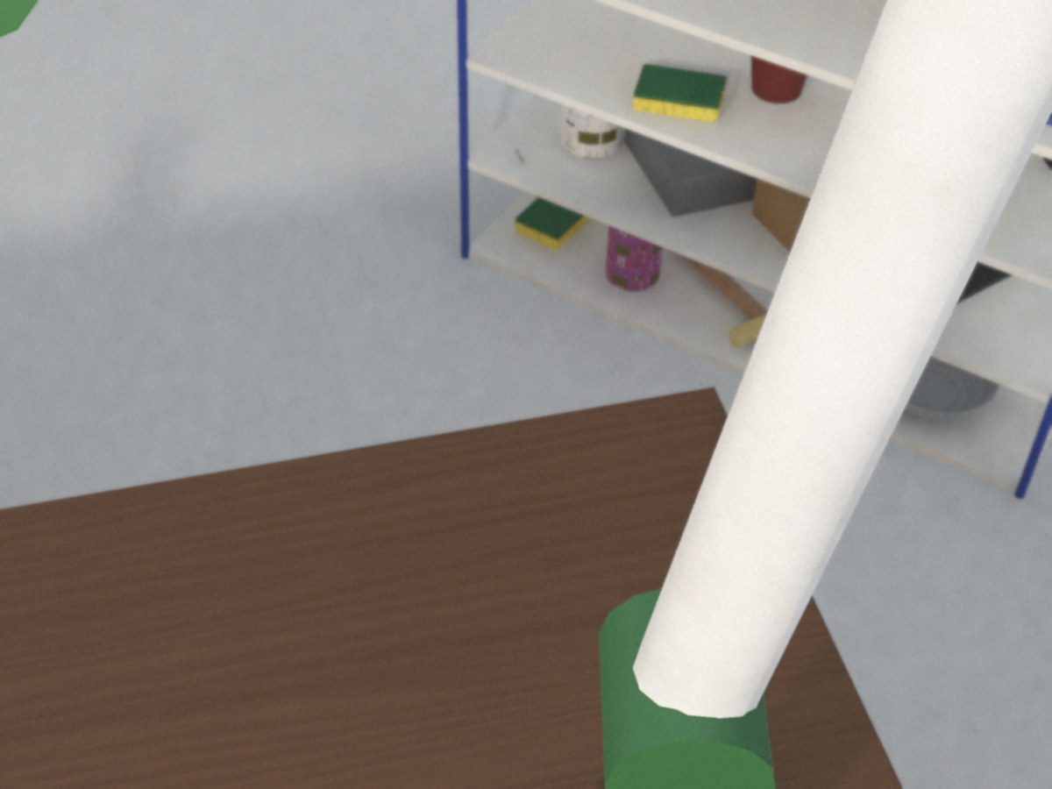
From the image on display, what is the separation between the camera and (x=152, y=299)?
2.090 m

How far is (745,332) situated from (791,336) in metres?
1.612

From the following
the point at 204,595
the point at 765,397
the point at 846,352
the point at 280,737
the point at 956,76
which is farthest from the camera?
the point at 204,595

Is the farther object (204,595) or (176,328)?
(176,328)

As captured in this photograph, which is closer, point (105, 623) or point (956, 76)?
point (956, 76)

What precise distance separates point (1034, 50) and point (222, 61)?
2.272 m

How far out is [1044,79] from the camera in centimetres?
34.7

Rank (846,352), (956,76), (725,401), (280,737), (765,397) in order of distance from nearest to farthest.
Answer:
(956,76)
(846,352)
(765,397)
(280,737)
(725,401)

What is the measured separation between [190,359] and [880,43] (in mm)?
1729

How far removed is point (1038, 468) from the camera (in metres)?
1.904

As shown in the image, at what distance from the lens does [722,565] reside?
476mm

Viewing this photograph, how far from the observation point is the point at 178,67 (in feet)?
8.108

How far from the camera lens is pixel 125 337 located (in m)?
2.038

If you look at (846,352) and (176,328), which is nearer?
(846,352)

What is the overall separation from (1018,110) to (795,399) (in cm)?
10.4

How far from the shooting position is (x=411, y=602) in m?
0.792

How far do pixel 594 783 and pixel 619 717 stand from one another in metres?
0.193

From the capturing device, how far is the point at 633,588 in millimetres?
801

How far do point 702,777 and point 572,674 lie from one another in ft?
0.756

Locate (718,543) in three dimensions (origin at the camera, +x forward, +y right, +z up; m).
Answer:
(0.473, 0.058, -0.045)

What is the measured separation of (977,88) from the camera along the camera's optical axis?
0.346 meters

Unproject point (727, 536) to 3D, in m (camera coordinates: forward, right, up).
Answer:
(0.468, 0.060, -0.043)

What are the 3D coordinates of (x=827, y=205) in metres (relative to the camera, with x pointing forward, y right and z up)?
(0.390, 0.075, 0.047)
